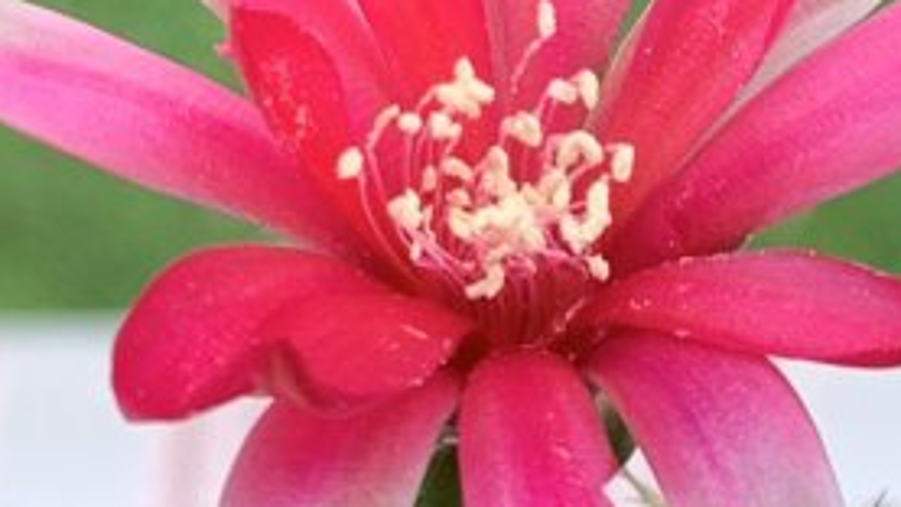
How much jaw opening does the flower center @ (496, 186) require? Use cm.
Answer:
Approximately 1.1 cm.
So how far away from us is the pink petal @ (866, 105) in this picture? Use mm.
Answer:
Approximately 193 mm.
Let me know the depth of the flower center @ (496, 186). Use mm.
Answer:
Approximately 190 mm.
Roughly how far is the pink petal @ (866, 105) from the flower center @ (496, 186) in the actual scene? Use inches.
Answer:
Approximately 0.6 in.
